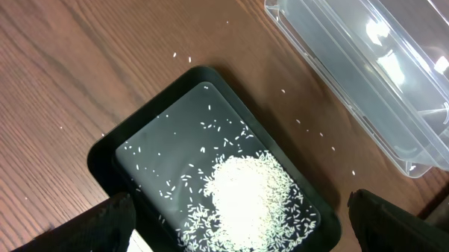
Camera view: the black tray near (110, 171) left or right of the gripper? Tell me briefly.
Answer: Left, I think.
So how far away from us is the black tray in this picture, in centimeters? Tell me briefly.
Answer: Around 30.6cm.
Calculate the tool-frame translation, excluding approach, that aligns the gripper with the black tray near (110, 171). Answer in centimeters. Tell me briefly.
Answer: The gripper should go 16.5cm to the left and 12.3cm down.
